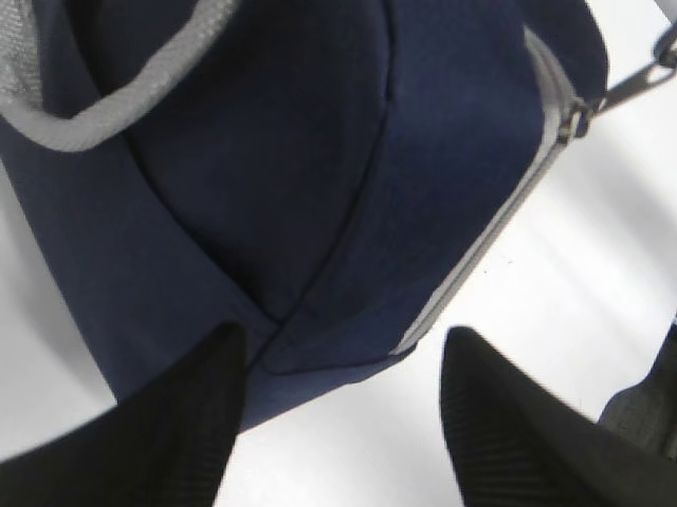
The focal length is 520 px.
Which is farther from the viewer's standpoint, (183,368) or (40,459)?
(183,368)

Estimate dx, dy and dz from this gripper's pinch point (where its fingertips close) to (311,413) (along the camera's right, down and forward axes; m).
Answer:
(-0.018, 0.072, 0.183)

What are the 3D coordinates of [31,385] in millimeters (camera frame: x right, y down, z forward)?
(-150, 73, 257)

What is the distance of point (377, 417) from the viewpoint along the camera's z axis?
0.319 m

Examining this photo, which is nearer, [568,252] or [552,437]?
[552,437]

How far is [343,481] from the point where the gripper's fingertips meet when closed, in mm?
212

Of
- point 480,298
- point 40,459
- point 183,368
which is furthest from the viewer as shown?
point 480,298

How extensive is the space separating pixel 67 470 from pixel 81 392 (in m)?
0.233

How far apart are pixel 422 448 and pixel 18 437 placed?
0.221 m

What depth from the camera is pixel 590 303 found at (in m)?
0.414

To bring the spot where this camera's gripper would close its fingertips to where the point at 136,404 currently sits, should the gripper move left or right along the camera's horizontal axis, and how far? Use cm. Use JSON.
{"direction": "left", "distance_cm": 3.3}

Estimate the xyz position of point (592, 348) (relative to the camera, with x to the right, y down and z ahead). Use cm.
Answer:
(19.6, 8.6, 40.4)

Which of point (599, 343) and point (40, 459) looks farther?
point (599, 343)

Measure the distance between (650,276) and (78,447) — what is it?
0.481 metres

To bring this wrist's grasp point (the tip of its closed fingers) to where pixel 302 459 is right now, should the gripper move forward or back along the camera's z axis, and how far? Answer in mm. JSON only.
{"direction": "forward", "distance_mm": 175}

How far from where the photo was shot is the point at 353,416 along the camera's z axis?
0.313 m

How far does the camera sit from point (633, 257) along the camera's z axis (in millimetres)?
444

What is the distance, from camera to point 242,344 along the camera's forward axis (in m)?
0.112

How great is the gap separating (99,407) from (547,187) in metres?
0.355

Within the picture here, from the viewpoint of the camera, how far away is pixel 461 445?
0.105 meters

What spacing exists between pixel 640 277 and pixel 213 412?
0.444 m

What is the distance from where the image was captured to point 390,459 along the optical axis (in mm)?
316

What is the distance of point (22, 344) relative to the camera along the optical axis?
0.260 m

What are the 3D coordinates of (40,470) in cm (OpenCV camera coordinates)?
(-3.4, 2.7, 6.0)

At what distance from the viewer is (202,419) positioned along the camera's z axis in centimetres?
8.6

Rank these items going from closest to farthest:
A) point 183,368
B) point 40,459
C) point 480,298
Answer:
point 40,459 < point 183,368 < point 480,298

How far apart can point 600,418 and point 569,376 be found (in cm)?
3.6
